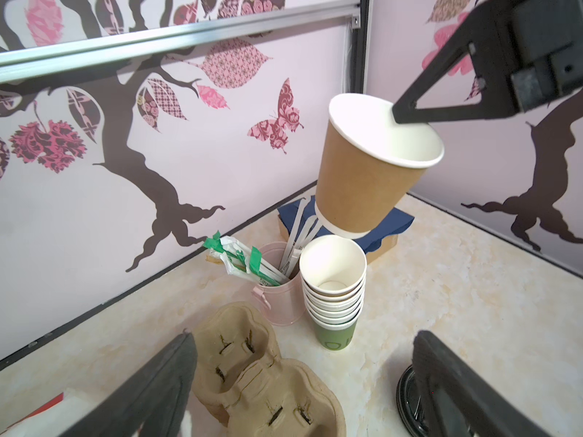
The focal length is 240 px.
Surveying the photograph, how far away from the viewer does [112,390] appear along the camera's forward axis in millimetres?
422

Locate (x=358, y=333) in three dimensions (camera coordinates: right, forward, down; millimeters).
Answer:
(120, 439, 192)

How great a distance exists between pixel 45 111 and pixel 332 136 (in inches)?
18.99

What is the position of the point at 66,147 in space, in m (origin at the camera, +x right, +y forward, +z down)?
(-0.385, 0.430, -0.114)

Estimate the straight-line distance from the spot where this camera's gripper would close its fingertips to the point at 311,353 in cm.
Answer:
36.9

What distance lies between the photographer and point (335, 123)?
6.53 inches

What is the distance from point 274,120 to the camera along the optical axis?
2.186ft

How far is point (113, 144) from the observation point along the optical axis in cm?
46.7

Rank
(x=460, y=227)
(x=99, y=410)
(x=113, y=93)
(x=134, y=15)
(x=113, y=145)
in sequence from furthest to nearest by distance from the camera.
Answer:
(x=460, y=227)
(x=113, y=145)
(x=113, y=93)
(x=134, y=15)
(x=99, y=410)

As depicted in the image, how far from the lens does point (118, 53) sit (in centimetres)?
38.3

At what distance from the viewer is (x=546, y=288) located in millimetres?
457

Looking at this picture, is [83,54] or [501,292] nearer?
[83,54]

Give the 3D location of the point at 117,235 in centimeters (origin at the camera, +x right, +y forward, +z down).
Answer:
(-37.3, 54.1, 3.3)

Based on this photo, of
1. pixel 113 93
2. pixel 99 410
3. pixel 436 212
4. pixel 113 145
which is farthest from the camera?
pixel 436 212

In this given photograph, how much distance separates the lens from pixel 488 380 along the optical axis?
1.205 feet

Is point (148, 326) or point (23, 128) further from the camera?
point (148, 326)

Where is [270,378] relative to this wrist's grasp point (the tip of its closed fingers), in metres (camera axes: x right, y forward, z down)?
(-0.026, 0.188, 0.123)

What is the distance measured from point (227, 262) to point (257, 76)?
45.0 cm

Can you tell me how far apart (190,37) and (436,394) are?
0.550 m

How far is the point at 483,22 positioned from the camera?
13.6cm

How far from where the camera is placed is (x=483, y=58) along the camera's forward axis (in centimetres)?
14.2

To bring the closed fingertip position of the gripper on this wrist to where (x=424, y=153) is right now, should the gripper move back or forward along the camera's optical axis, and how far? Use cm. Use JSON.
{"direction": "forward", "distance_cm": 8.8}

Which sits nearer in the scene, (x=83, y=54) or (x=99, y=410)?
(x=99, y=410)

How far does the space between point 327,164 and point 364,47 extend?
667 mm

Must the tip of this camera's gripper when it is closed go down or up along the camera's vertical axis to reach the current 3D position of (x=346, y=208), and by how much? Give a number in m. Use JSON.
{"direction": "up", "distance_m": 0.055}

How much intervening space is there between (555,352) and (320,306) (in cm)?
39.9

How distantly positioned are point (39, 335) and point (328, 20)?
3.104 ft
